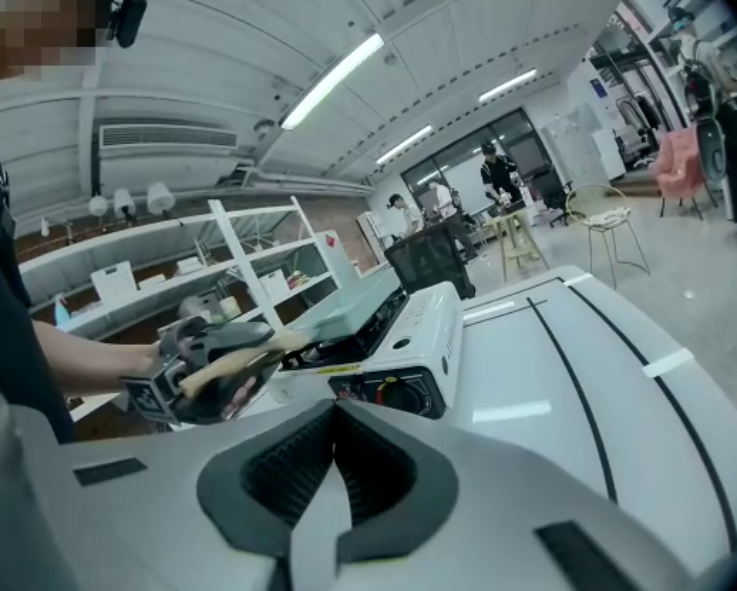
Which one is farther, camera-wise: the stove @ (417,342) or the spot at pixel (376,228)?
the spot at pixel (376,228)
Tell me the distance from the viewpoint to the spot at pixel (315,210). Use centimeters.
approximately 353.1 centimeters
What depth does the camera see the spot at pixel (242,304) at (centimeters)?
approximately 194.8 centimeters
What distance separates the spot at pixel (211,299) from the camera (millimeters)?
approximately 1249 millimeters
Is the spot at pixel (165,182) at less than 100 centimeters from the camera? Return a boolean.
false
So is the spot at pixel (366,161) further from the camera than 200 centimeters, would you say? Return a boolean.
true
